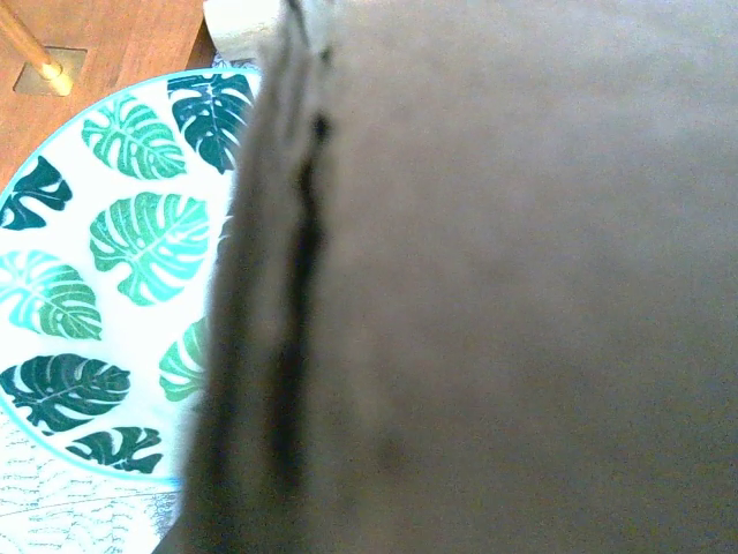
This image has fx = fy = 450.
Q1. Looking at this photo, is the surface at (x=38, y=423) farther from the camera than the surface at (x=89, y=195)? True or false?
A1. false

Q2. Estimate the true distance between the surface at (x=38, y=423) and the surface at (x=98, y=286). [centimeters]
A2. Going straight from the surface at (x=38, y=423) to the surface at (x=98, y=286) covers 5.2 centimeters.

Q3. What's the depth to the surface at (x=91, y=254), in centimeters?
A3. The distance between the lens and the surface at (x=91, y=254) is 15.1 centimeters.

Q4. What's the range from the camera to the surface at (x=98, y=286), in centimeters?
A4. The estimated depth of the surface at (x=98, y=286) from the camera is 15.2 centimeters.

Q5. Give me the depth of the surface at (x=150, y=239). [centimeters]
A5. Relative to the camera, the surface at (x=150, y=239) sits at a depth of 16.7 centimeters.

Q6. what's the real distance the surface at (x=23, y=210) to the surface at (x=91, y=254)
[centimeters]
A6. The distance from the surface at (x=23, y=210) to the surface at (x=91, y=254) is 2.3 centimeters.

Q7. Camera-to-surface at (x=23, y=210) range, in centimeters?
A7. The surface at (x=23, y=210) lies at roughly 13.4 centimeters from the camera.

